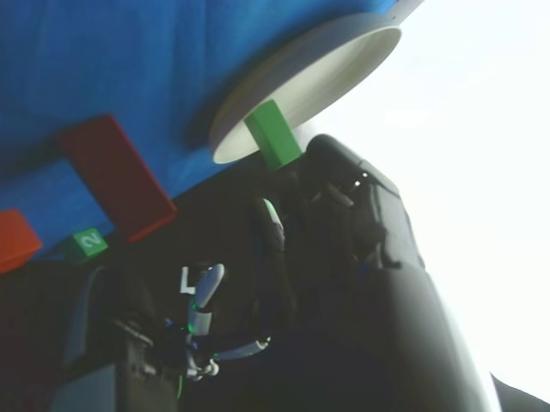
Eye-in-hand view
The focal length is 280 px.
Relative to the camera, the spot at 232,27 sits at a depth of 13 centimeters.
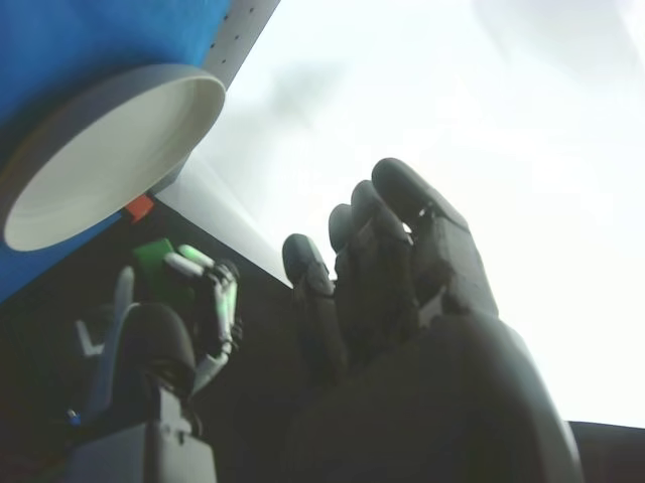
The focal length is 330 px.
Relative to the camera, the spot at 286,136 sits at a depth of 40 centimeters.
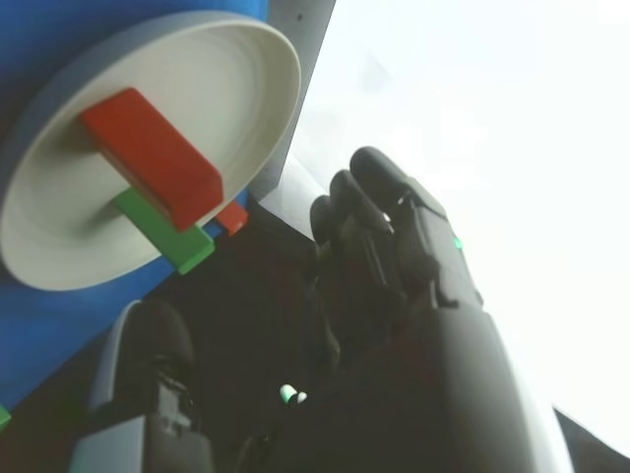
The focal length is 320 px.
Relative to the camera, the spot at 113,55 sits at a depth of 10 centimeters.
